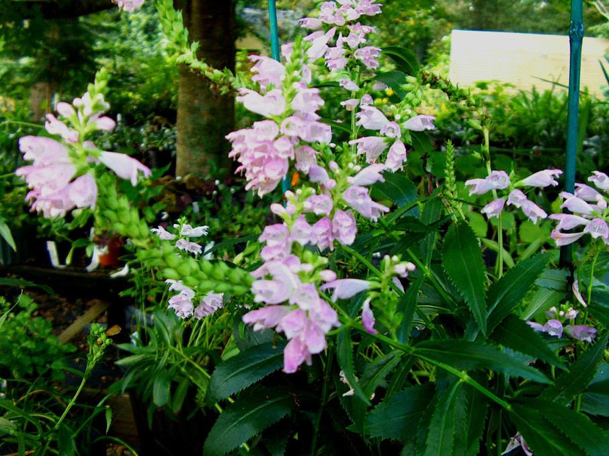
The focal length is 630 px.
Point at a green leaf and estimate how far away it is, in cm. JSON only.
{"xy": [475, 358], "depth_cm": 42.8}
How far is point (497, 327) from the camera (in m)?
0.51
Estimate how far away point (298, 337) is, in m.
0.36
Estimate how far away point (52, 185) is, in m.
0.36
